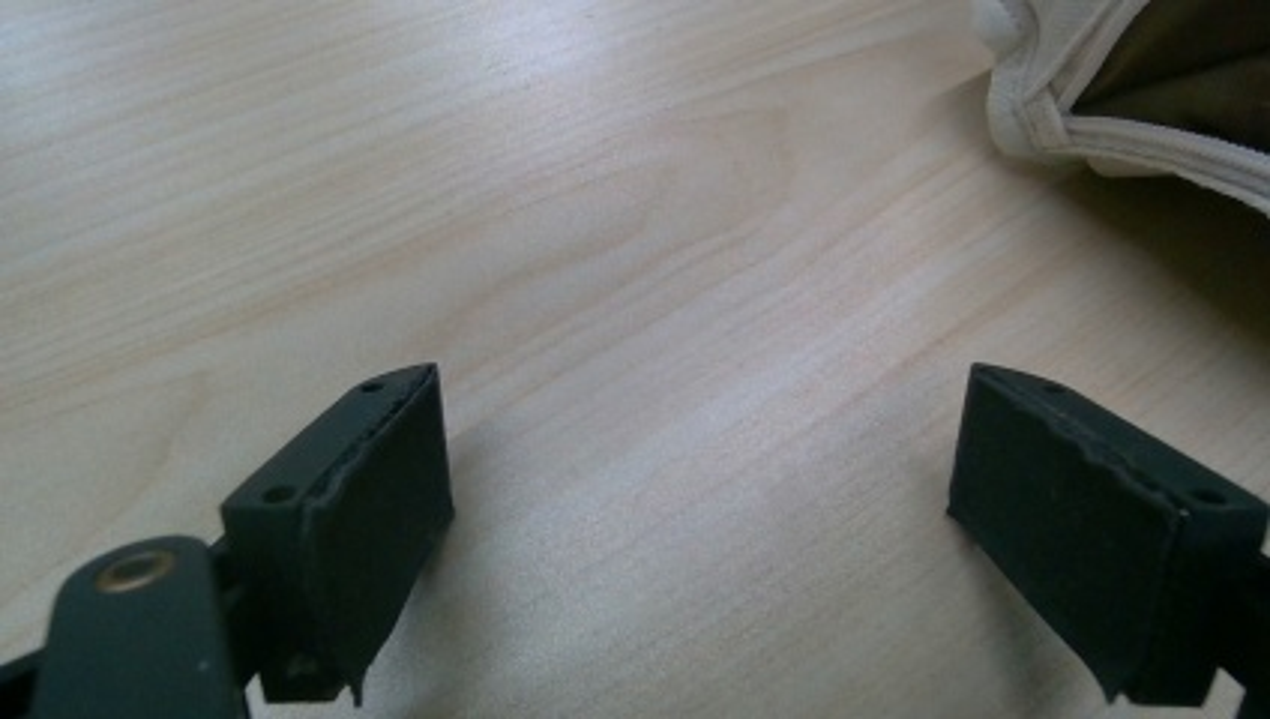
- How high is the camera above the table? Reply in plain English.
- The lens's height over the table is 10.8cm.
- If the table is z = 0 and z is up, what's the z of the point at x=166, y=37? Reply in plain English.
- The point at x=166, y=37 is 0.0cm above the table.
